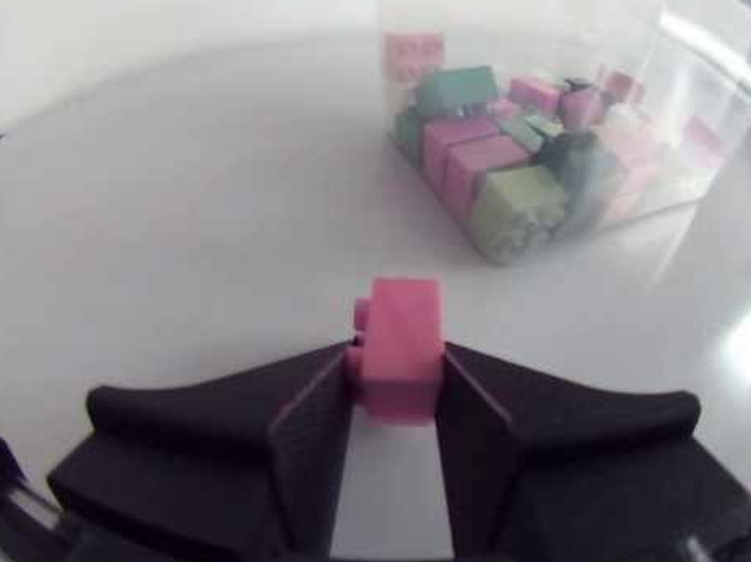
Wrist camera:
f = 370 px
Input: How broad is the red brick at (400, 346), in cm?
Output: 2.5
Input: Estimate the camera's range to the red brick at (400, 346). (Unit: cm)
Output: 9.0
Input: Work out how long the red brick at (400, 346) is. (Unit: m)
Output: 0.041
